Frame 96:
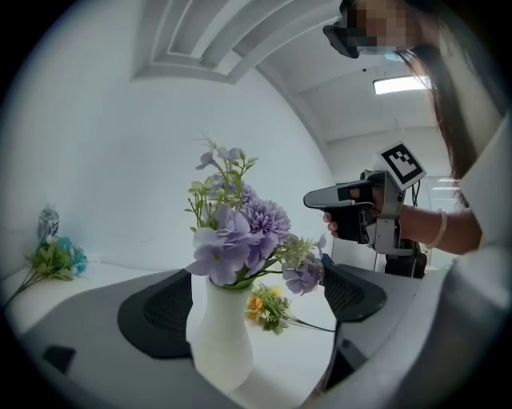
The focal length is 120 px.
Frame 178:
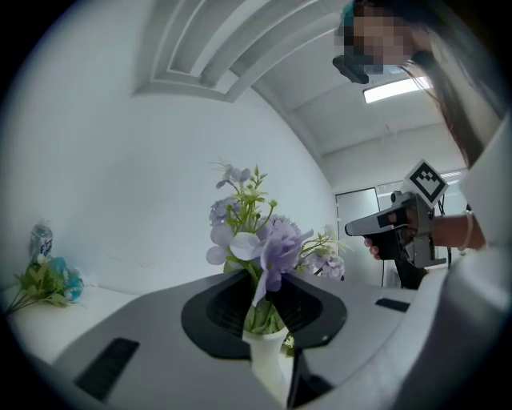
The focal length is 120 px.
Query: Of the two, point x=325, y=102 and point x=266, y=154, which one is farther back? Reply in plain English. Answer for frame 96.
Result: Point x=325, y=102 sits farther back.
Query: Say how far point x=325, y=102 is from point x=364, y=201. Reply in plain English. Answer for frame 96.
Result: About 268.1 cm.
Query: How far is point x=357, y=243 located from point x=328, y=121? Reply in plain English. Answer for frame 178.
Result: approx 255.9 cm
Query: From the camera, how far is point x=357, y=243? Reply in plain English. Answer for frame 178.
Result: Point x=357, y=243 sits about 204.6 cm away.
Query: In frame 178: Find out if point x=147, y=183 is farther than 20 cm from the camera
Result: Yes
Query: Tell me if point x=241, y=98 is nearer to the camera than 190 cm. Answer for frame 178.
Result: Yes
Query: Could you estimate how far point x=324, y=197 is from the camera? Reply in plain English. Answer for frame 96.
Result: Roughly 17.2 cm.
